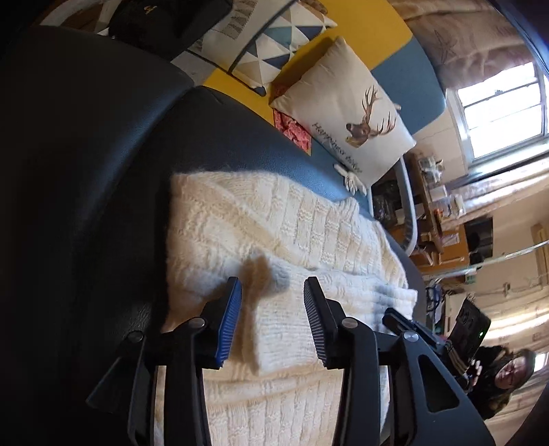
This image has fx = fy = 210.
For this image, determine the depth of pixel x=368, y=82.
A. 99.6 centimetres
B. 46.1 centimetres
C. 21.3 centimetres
B
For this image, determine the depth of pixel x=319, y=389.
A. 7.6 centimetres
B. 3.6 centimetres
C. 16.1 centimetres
C
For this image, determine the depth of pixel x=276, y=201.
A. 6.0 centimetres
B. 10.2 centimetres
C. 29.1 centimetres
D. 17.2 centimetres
D
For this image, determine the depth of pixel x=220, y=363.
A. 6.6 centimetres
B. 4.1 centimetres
A
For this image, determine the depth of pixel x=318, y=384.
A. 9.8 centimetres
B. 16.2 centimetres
B
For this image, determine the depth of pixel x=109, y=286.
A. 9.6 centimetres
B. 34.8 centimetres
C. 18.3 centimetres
A
